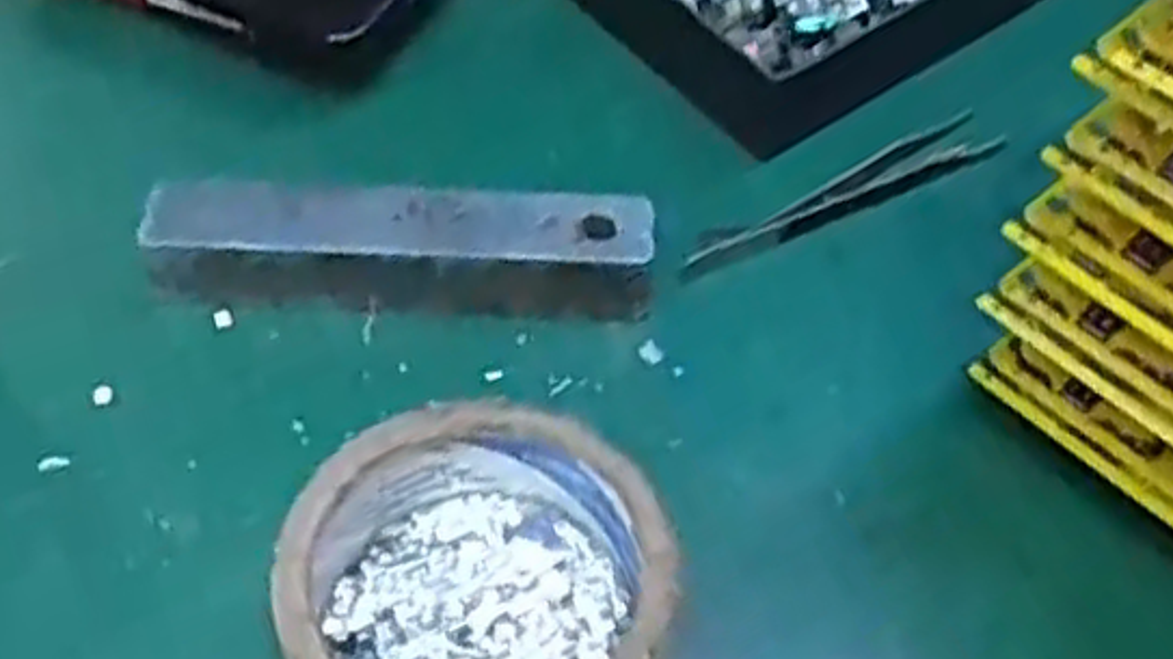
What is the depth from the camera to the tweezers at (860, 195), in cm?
43.9
